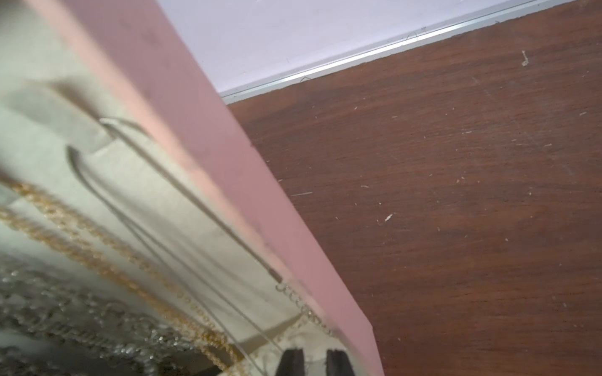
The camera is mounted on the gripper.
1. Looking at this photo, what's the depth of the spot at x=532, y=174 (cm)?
23.0 centimeters
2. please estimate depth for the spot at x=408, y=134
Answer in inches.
11.4 inches
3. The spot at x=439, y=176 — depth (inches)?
10.1 inches
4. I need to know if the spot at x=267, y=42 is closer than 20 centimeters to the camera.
No
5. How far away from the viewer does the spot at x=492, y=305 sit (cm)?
19.6 centimeters
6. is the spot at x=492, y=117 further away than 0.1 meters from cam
Yes
